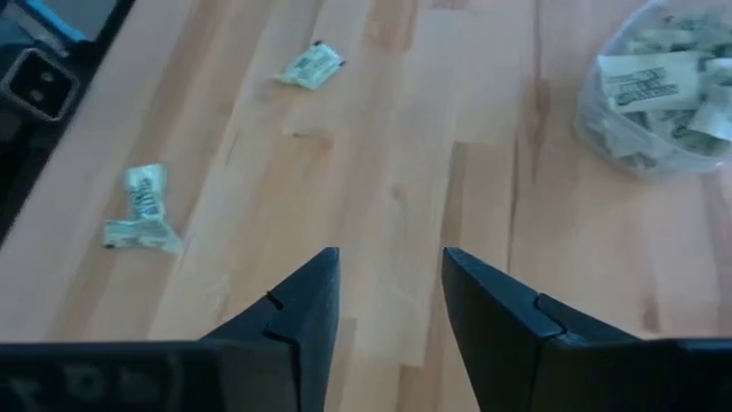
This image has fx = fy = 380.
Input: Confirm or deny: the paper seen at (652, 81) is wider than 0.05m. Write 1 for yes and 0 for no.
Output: 0
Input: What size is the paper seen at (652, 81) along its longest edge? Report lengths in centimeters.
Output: I'd put the paper seen at (652, 81) at 5.1cm.
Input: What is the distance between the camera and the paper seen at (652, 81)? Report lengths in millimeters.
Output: Maybe 213mm.
